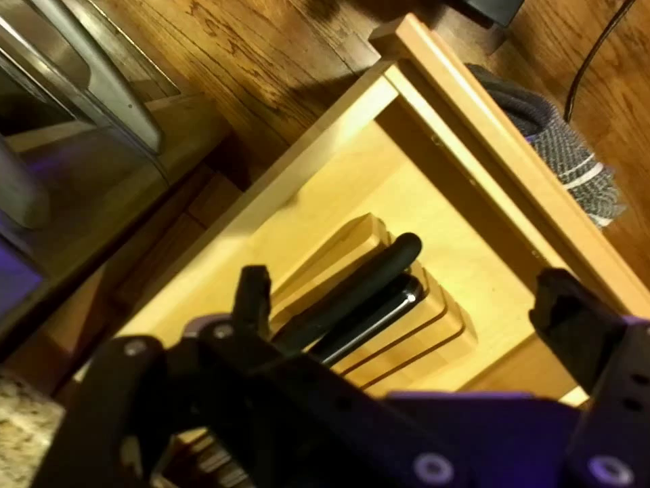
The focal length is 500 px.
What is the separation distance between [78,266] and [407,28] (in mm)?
265

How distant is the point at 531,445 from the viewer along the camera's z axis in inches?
3.35

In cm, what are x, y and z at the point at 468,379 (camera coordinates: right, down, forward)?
(13.7, 13.1, 48.2)

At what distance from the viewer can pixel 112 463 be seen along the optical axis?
0.251 ft

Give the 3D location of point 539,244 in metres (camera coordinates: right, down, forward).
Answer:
(0.144, 0.000, 0.337)

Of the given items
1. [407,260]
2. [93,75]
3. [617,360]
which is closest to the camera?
[617,360]

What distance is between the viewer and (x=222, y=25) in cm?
105.3

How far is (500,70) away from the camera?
1.120 meters

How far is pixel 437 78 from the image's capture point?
0.279 metres

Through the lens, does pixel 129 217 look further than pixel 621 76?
No

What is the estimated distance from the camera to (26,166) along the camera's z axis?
0.323 m

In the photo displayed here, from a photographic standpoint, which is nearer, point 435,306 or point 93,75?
point 435,306

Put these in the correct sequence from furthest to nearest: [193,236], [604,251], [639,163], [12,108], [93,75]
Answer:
[639,163]
[193,236]
[93,75]
[12,108]
[604,251]

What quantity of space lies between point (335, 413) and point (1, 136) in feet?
1.074

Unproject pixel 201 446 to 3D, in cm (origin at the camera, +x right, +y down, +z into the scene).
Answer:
(-10.7, 17.6, 42.8)

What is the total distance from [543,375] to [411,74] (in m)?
0.285

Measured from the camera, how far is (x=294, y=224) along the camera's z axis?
0.416 m

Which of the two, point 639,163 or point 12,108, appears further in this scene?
point 639,163

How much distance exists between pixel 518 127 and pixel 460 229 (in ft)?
0.303

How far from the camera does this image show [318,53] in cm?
108.2

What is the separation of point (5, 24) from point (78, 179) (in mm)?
233

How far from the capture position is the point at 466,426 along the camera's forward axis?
89 millimetres

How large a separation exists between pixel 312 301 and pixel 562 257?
7.31 inches
